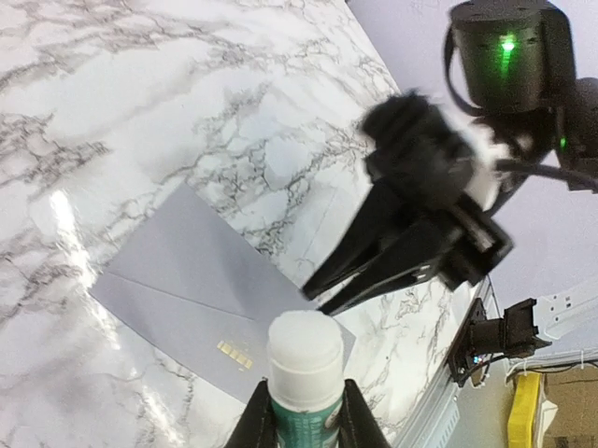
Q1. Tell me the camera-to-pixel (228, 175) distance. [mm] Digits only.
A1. 261

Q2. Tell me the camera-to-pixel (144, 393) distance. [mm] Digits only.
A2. 169

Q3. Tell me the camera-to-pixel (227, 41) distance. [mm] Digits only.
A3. 303

